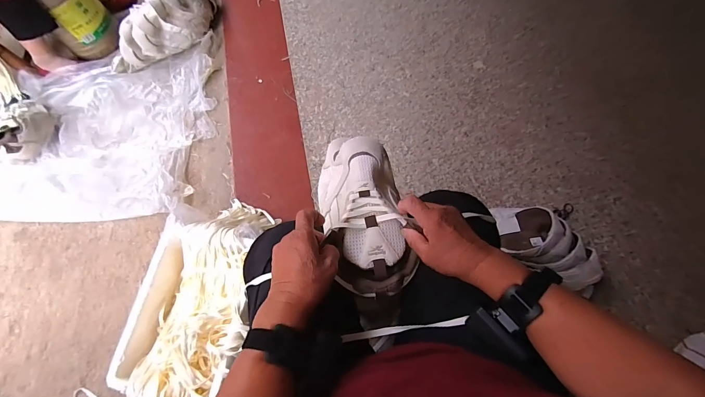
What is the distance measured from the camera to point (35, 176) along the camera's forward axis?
40.19 inches

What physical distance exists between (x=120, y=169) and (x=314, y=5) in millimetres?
863

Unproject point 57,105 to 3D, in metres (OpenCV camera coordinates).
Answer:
(-1.010, -0.318, 1.164)

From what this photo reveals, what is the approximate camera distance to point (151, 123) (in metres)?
1.073

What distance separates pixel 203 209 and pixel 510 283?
0.843 metres

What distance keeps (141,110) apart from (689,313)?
1.595 metres

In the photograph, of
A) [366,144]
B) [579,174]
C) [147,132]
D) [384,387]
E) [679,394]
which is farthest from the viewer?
[147,132]

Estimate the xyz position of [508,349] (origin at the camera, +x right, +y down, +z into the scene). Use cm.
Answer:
(17.0, 16.4, 36.9)

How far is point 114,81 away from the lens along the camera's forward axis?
3.729 feet

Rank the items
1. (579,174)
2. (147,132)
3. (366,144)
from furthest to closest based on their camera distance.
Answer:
(147,132), (579,174), (366,144)

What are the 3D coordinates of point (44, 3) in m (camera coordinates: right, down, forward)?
(-0.941, -0.596, 1.039)

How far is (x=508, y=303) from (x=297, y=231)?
0.244 metres

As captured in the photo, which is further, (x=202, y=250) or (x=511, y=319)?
(x=202, y=250)

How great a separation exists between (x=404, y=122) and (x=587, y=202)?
1.822 ft

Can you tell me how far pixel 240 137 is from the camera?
1.033 meters

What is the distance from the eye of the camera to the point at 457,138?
3.391ft

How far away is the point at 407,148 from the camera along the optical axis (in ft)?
3.358

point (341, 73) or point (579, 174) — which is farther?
point (341, 73)

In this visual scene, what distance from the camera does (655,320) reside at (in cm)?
78.6

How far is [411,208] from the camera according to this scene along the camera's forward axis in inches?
16.42

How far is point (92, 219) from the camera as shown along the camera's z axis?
39.30 inches

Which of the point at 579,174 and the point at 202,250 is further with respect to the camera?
the point at 579,174

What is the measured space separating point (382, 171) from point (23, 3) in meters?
1.263
